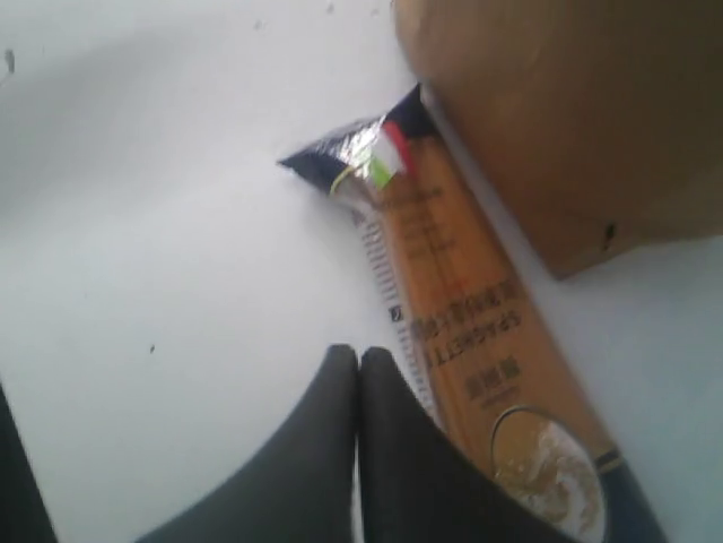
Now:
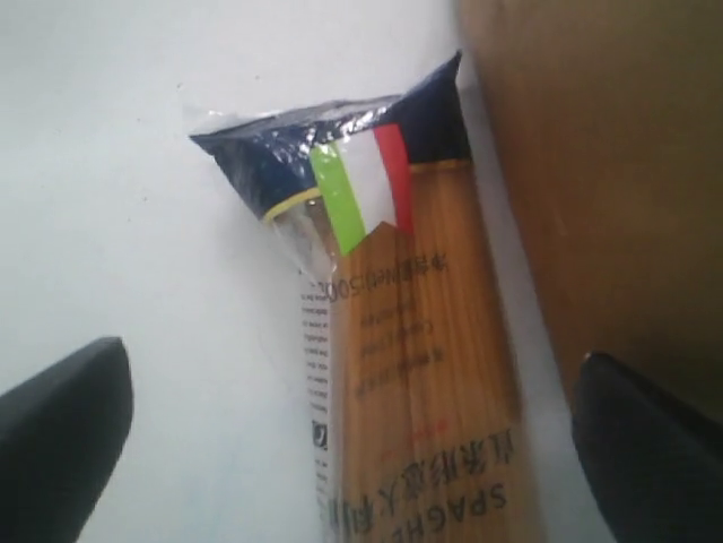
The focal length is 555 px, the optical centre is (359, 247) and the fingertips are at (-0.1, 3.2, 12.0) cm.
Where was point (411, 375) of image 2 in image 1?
[438, 253]
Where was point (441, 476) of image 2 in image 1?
[474, 310]
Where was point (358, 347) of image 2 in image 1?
[402, 237]
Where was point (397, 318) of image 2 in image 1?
[420, 222]
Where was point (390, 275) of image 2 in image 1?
[410, 199]
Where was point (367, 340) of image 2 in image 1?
[406, 232]
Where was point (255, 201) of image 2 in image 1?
[324, 184]
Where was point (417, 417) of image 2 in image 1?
[449, 277]
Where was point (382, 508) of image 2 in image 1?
[442, 323]
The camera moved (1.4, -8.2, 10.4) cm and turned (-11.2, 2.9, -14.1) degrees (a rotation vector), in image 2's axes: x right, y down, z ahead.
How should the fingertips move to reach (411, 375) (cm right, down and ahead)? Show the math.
In image 1: (438, 253)
Lens distortion: small
With the camera's turn undone = (438, 253) rotated by (11.2, -2.9, 14.1) degrees = (420, 161)
Disparity in y = 161 - 375 = -214 px
Pixels from centre = 161 - 247 = -86 px
Depth = (focal length · move down - pixels from centre · move ahead) / disparity = (555 · (-8.2) - (-86) · 10.4) / (-214) = (-4551 - (-894.4)) / (-214) = -3656.6 / (-214) = 17.1 cm
Right of the camera = (x - centre x) · depth / focal length = (411 - 359) · 17.1 / 555 = 1.6 cm
Down from the camera = (y - centre y) · depth / focal length = (375 - 247) · 17.1 / 555 = 3.9 cm
From the fingertips = (right, down, depth) - fingertips = (1.6, 3.9, 17.1) - (-0.1, 3.2, 12.0) = (1.7, 0.7, 5.1) cm
Would closing now pinch that exact spot? no
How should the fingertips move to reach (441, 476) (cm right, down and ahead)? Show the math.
In image 1: (474, 310)
Lens distortion: small
With the camera's turn undone = (474, 310) rotated by (11.2, -2.9, 14.1) degrees = (439, 224)
Disparity in y = 224 - 476 = -252 px
Pixels from centre = 224 - 247 = -23 px
Depth = (focal length · move down - pixels from centre · move ahead) / disparity = (555 · (-8.2) - (-23) · 10.4) / (-252) = (-4551 - (-239.2)) / (-252) = -4311.8 / (-252) = 17.1 cm
Right of the camera = (x - centre x) · depth / focal length = (441 - 359) · 17.1 / 555 = 2.5 cm
Down from the camera = (y - centre y) · depth / focal length = (476 - 247) · 17.1 / 555 = 7.1 cm
From the fingertips = (right, down, depth) - fingertips = (2.5, 7.1, 17.1) - (-0.1, 3.2, 12.0) = (2.6, 3.9, 5.1) cm
Would closing now pinch that exact spot? no
